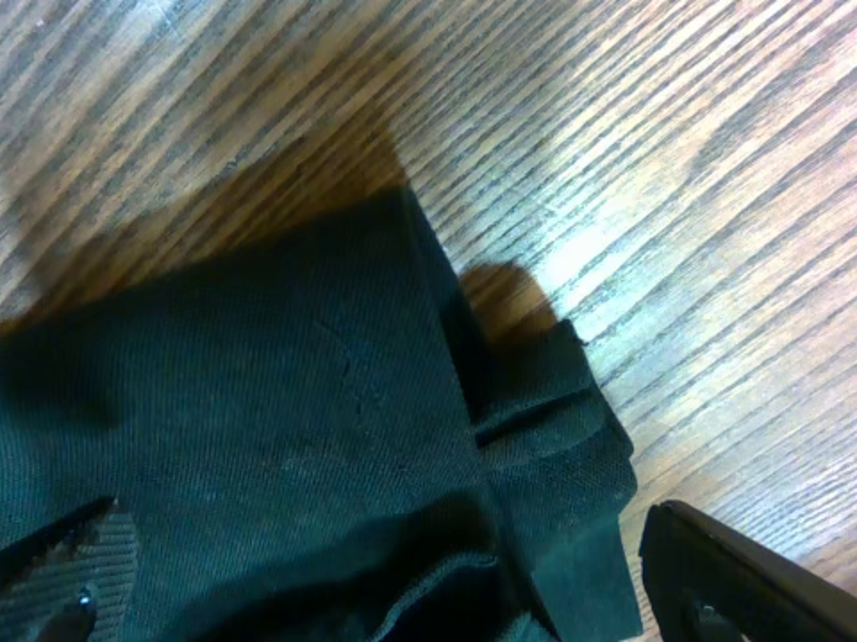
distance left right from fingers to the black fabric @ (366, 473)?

Left: 0.4 cm

